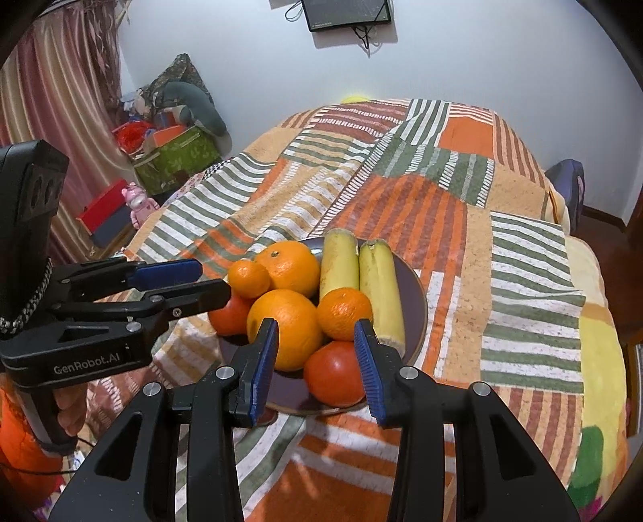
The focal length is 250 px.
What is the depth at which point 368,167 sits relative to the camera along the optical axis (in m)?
0.376

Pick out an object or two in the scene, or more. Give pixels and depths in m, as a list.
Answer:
- small mandarin (344, 313): 0.156 m

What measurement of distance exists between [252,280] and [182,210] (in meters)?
0.288

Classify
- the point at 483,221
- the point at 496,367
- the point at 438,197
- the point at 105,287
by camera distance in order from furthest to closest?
the point at 438,197
the point at 483,221
the point at 496,367
the point at 105,287

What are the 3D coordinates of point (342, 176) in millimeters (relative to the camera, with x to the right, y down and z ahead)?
(43, -135, 355)

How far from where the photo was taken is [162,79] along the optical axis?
1.026m

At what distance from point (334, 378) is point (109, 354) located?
12.2 cm

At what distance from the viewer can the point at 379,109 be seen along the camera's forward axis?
496 mm

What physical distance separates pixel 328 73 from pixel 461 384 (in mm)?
1388

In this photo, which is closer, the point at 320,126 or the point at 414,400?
the point at 414,400

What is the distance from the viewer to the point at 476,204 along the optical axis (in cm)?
32.0

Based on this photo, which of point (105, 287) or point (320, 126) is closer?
point (105, 287)

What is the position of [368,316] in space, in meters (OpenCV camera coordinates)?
(0.035, 0.032, 0.156)

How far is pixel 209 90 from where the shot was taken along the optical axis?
1.215 metres

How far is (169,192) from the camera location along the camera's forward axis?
4.403ft

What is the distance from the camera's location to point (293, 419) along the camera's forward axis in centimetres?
16.5

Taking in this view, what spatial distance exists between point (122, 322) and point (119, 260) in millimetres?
95

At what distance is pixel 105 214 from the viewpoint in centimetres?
74.7
